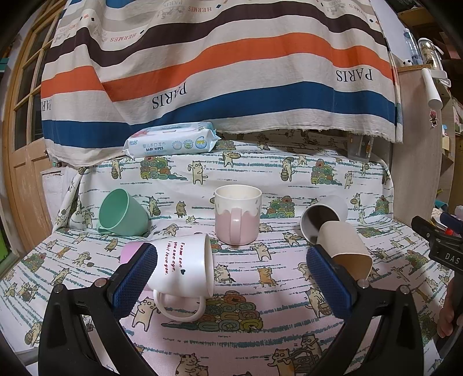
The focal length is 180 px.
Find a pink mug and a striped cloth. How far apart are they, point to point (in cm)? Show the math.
Pink mug: pixel (238, 204), depth ~ 27.8 cm
Striped cloth: pixel (127, 67), depth ~ 29.9 cm
Difference across the image ~ 42.0 cm
Depth difference = 29.9 - 27.8 = 2.1 cm
Straight-line distance = sqrt(difference across the image**2 + depth difference**2) = sqrt(42.0**2 + 2.1**2) = 42.1 cm
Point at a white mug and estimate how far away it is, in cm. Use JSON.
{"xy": [184, 272], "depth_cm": 16.2}
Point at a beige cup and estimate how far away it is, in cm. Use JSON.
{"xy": [340, 239], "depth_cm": 19.9}
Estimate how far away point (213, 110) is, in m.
0.407
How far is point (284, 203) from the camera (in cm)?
41.5
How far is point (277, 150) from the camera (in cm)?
44.8
